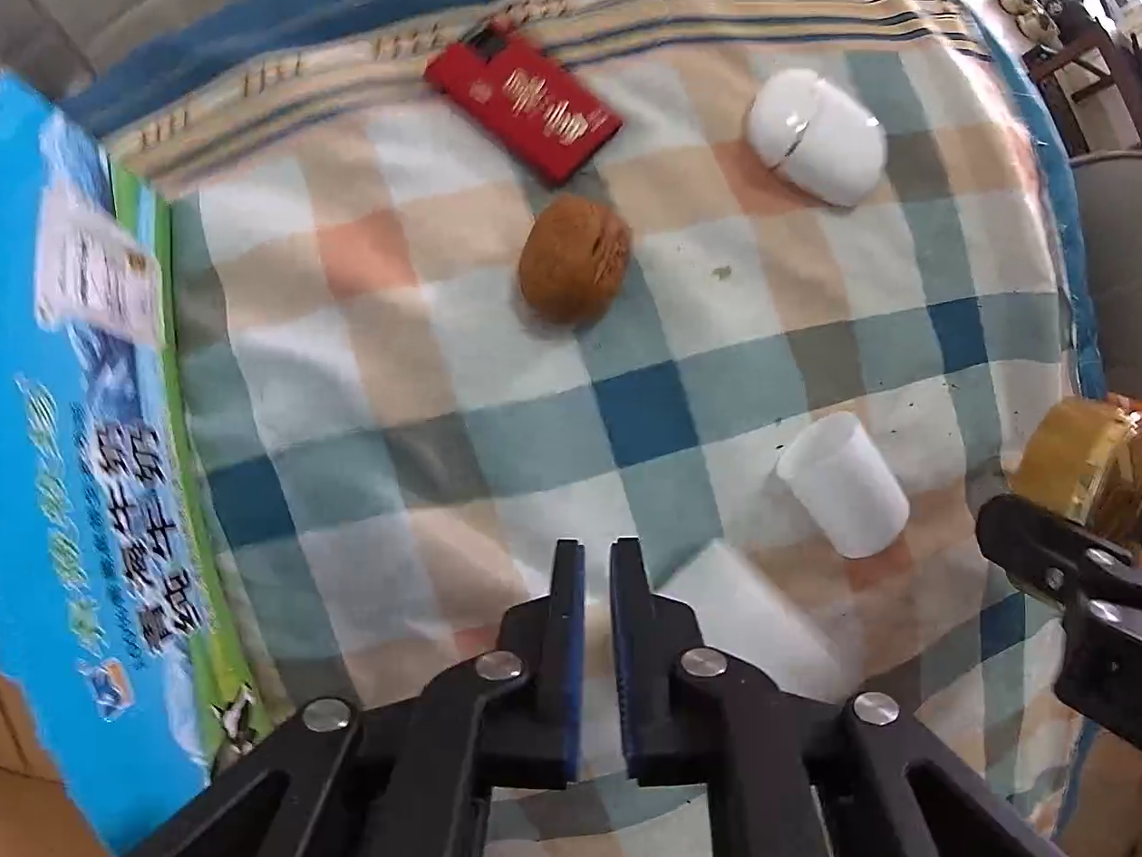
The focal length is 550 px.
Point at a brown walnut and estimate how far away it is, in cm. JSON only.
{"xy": [575, 264], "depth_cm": 16.4}
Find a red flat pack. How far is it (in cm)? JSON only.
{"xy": [521, 105], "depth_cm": 17.7}
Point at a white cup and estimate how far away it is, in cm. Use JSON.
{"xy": [845, 486], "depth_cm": 17.8}
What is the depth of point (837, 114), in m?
0.173
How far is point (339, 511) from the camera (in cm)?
17.1
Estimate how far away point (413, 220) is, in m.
0.178
